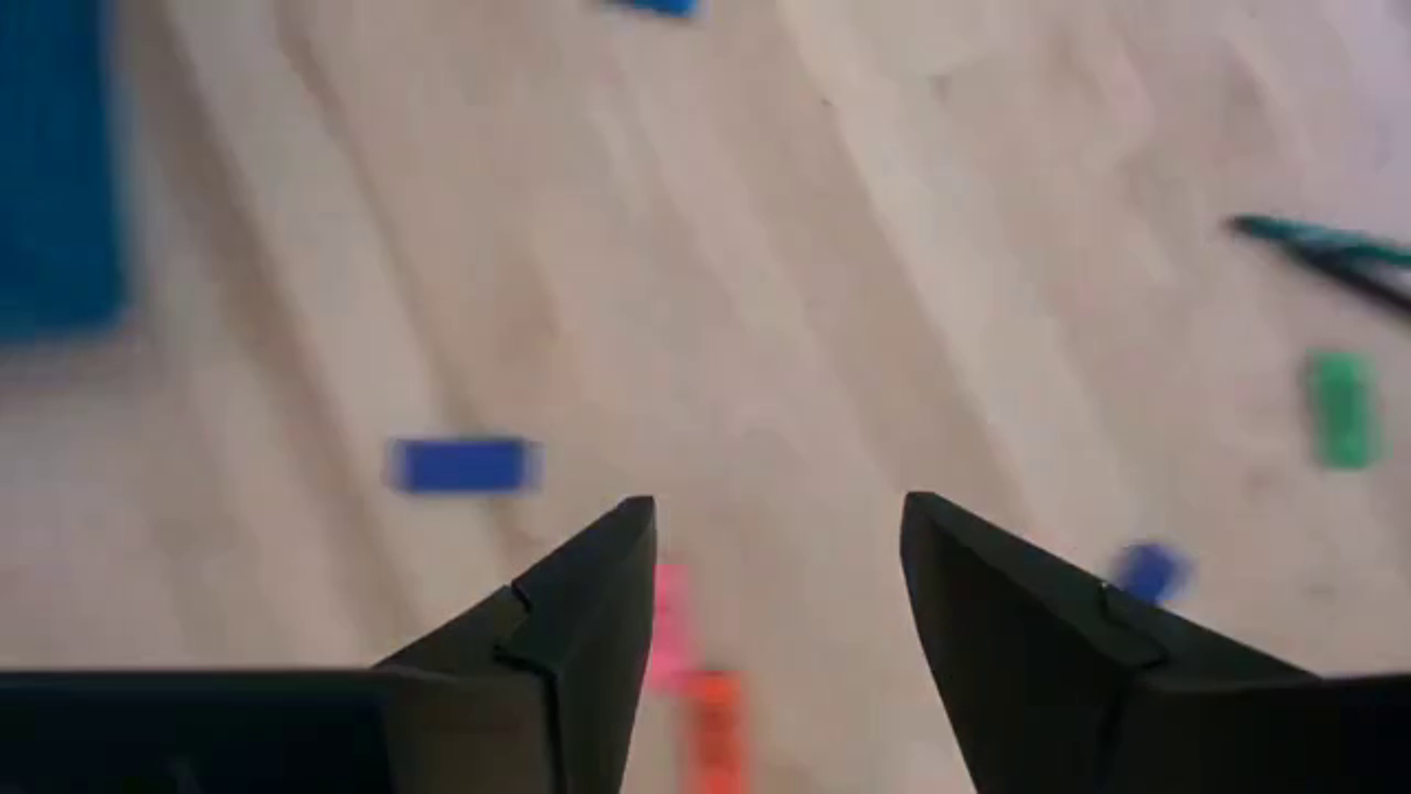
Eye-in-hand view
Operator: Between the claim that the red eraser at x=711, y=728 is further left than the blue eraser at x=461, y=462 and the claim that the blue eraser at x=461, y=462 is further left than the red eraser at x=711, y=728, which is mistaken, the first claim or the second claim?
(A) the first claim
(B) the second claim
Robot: (A) the first claim
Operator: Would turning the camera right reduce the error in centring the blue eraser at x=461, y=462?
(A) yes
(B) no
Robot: (B) no
